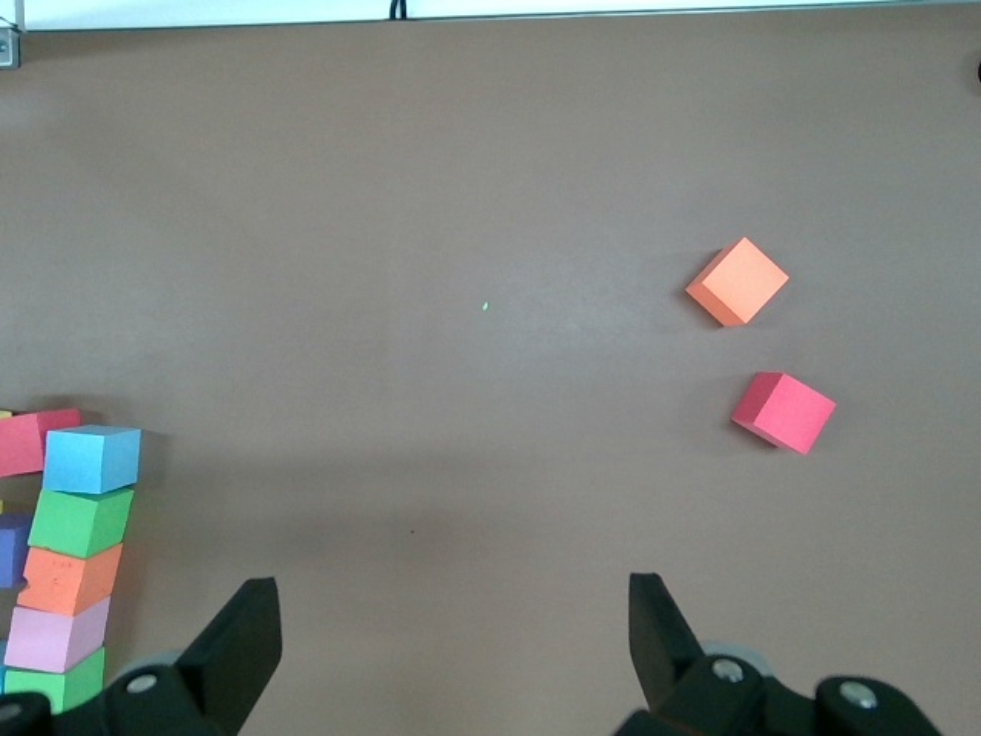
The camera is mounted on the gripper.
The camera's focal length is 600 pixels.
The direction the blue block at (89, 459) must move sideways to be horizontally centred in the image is right.
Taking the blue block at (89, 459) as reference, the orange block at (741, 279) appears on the right side in the photo.
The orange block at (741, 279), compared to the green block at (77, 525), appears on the right side in the image.
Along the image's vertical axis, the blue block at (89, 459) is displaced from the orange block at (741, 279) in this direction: down.
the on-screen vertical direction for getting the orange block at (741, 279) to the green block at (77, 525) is down
